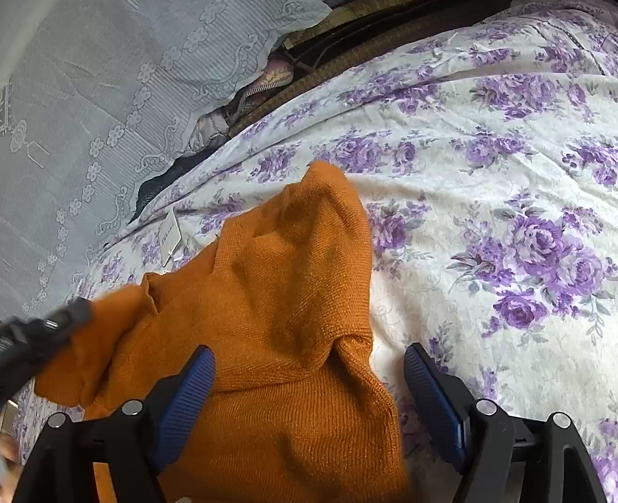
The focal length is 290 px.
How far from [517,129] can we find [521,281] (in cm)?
11.5

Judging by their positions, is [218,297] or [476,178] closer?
[476,178]

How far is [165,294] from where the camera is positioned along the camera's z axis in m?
0.247

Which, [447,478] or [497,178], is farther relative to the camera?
[497,178]

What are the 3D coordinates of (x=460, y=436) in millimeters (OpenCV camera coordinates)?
(41, 49, 59)

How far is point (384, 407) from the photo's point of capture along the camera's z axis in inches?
3.59

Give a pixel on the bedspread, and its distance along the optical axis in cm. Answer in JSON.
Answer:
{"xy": [522, 162], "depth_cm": 12.7}

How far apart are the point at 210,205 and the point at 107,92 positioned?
0.445 m

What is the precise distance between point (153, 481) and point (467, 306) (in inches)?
4.71

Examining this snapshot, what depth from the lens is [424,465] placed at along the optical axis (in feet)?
0.247

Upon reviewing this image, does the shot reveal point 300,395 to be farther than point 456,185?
No

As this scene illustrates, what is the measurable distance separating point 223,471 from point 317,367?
7.1cm

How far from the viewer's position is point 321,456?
0.090m

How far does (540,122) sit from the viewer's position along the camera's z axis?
0.440ft

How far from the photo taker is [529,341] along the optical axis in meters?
0.080

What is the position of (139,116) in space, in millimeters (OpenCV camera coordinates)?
(-356, -293, 496)

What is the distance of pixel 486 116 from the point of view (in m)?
0.166

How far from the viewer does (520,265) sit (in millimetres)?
100
